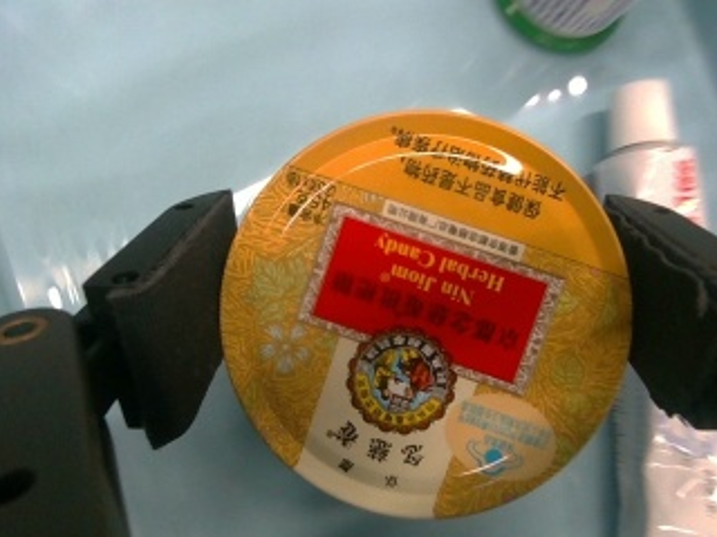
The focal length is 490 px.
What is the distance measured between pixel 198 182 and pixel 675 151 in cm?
11.2

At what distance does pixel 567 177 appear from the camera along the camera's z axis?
0.239 feet

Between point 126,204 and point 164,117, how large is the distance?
0.91 inches

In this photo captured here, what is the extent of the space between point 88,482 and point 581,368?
0.065m

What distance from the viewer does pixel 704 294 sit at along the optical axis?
61 millimetres

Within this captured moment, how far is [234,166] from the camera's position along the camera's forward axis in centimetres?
11.9

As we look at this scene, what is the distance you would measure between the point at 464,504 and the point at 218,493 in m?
0.064

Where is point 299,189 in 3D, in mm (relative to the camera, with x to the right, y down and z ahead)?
(-9, -12, 75)

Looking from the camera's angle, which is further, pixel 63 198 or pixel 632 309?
pixel 63 198

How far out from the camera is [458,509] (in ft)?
0.244

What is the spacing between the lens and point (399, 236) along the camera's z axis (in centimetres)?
7.4

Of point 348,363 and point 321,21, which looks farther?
point 321,21

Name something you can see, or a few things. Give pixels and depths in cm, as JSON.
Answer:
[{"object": "round yellow candy tin", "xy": [424, 314], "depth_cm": 7.4}]

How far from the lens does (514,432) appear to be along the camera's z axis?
7.4cm

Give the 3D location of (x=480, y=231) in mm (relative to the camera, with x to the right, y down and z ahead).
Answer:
(19, -6, 73)

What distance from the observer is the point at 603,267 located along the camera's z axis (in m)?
0.073

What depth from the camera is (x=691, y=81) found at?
13.2cm
